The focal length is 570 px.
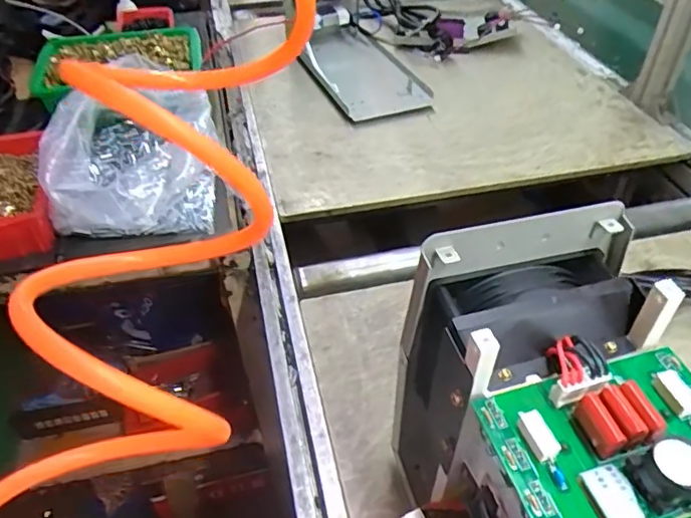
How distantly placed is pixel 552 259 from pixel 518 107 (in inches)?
25.20

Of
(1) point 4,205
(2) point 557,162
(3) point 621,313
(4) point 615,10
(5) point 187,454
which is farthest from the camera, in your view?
(4) point 615,10

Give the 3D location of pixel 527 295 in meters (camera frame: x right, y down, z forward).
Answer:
(0.111, 0.022, 0.349)

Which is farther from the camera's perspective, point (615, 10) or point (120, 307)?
point (615, 10)

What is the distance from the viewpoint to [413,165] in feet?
2.752

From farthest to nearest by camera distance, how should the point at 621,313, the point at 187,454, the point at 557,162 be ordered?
the point at 187,454, the point at 557,162, the point at 621,313

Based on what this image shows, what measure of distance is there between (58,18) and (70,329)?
0.556 m

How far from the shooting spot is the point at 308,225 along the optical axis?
2.709 feet

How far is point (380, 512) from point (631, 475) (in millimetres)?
246

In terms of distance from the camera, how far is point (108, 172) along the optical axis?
76.9 centimetres

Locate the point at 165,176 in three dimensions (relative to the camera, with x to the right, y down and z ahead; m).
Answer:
(-0.227, -0.104, 0.720)

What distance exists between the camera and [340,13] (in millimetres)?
1088

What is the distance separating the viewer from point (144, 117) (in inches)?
7.69

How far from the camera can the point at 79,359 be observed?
0.190 metres

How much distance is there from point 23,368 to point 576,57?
113.9 cm

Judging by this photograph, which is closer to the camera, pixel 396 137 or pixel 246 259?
pixel 246 259

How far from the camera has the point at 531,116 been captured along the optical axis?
0.922m

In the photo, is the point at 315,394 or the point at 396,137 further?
the point at 396,137

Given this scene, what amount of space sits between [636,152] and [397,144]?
0.351 m

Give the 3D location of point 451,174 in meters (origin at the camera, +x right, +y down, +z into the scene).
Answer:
(0.151, -0.121, 0.813)

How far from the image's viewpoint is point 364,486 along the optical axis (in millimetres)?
481

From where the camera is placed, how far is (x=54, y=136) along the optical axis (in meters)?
0.681

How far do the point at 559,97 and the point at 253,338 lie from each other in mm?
652
